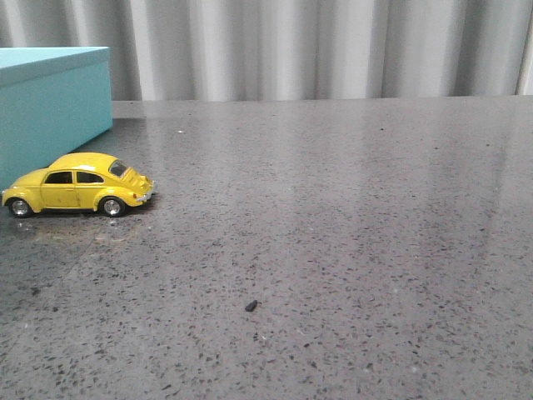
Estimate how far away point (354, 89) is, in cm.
71.3
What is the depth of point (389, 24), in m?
0.753
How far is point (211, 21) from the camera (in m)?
0.676
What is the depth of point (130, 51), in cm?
79.7
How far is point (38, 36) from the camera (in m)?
0.704
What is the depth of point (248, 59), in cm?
75.1
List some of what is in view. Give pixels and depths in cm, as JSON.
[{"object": "yellow toy beetle car", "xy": [80, 181], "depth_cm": 30.1}, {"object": "grey pleated curtain", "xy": [160, 49], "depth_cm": 70.8}]
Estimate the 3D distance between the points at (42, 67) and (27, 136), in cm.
6.8
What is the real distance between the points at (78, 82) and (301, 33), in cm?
38.6
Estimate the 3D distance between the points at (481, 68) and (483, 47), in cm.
3.7
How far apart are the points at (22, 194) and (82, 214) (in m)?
0.044
